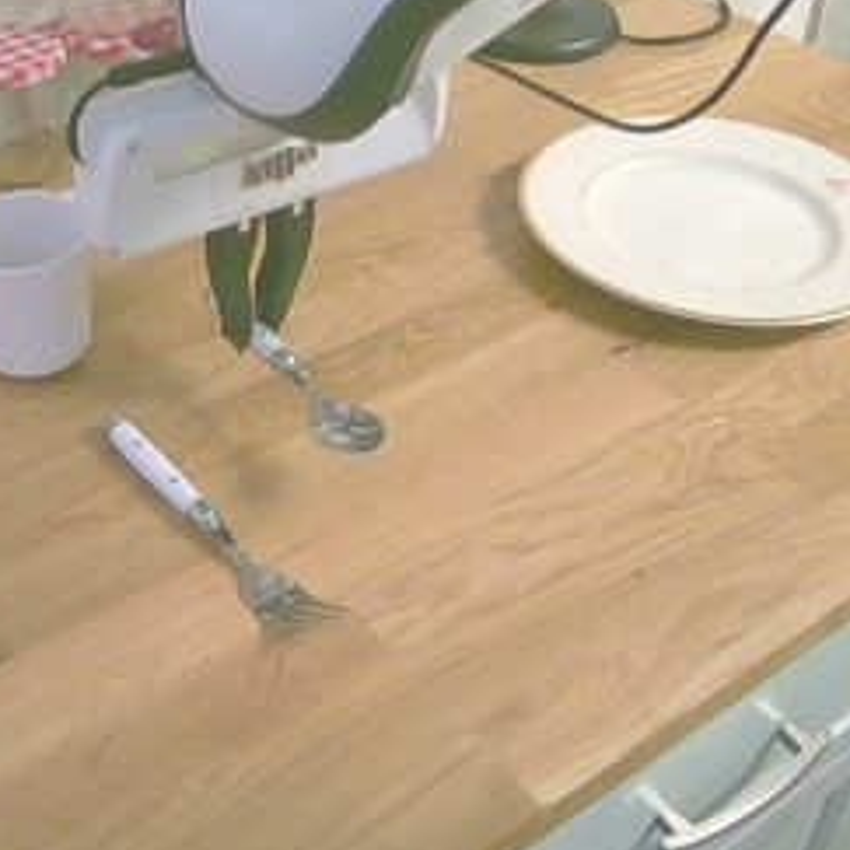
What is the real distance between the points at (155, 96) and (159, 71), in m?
0.013
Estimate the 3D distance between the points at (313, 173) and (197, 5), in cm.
21.4
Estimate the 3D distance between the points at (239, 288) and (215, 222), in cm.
6.0
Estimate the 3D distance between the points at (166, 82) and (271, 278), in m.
0.151
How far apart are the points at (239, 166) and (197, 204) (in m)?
0.028
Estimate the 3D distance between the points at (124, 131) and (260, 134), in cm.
7.7
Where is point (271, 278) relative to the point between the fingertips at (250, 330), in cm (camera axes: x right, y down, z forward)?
1.1, -2.9, -3.0
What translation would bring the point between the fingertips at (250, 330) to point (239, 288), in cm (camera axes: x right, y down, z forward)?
-0.6, -2.3, -4.2
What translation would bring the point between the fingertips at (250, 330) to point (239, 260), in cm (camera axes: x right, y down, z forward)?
-0.6, -3.7, -5.5
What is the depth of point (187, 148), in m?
0.639
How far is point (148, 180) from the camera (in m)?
0.635
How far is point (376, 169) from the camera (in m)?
0.711
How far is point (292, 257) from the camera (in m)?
0.729
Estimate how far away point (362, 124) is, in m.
0.482
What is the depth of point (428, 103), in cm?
69.7
